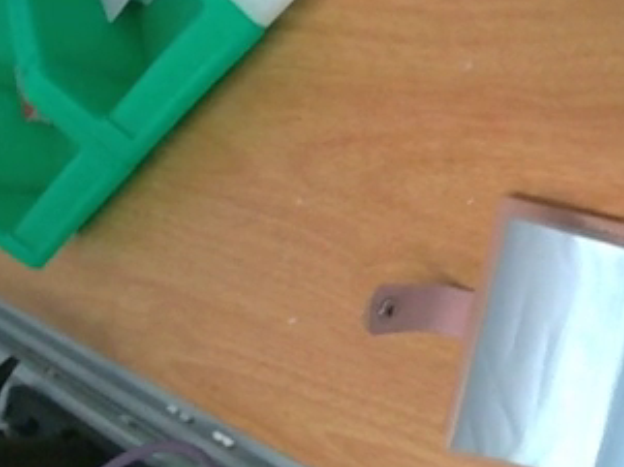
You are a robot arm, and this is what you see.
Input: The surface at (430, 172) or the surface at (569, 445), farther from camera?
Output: Of the two, the surface at (430, 172) and the surface at (569, 445), the farther is the surface at (430, 172).
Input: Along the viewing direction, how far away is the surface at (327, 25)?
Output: The image puts the surface at (327, 25) at a depth of 42.0 centimeters.
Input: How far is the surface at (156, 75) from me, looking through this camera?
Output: The camera sees the surface at (156, 75) at a depth of 44.2 centimeters.
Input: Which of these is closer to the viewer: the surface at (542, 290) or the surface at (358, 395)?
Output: Between the surface at (542, 290) and the surface at (358, 395), the lens is nearest to the surface at (542, 290).
